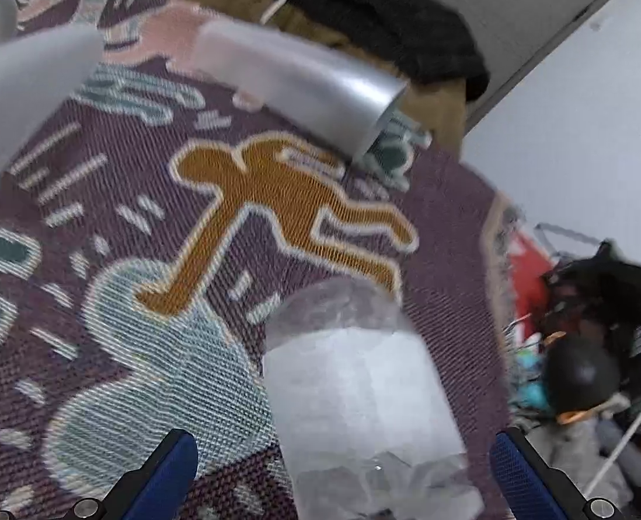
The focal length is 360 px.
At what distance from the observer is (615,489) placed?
178 millimetres

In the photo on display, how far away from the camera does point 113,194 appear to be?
18.0 cm

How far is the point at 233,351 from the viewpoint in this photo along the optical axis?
160mm

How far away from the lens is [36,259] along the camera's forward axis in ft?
0.453

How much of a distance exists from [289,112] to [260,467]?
267 millimetres

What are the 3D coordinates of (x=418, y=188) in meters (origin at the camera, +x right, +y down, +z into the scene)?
(0.091, -0.071, 0.331)

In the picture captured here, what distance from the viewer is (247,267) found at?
192 millimetres

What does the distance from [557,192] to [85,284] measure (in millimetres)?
1053

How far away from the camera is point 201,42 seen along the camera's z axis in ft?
0.895

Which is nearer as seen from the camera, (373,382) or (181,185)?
(373,382)

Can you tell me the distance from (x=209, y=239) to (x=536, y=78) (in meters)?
1.561

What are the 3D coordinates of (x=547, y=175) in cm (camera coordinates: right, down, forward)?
(66.2, -28.4, 90.2)

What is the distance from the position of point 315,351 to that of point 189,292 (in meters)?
0.081

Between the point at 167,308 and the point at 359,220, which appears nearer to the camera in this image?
the point at 167,308

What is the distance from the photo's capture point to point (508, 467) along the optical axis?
82 mm

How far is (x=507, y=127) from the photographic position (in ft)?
4.031

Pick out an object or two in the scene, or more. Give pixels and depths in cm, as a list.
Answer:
- woven blanket (46, 291): 13.3 cm
- cup (367, 425): 10.2 cm

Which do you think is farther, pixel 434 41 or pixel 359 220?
pixel 434 41
